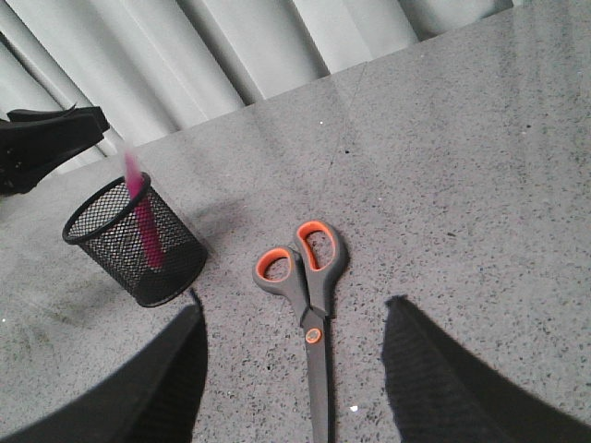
Operator: If this photo were printed on thin paper and viewed through the back against a light, would the scissors at [308, 283] appear to the right or left of the pink pen at [134, 180]?
Robot: left
Operator: From the camera's view, can you rule out the scissors at [308, 283] being to the left of the pink pen at [134, 180]?
Robot: yes
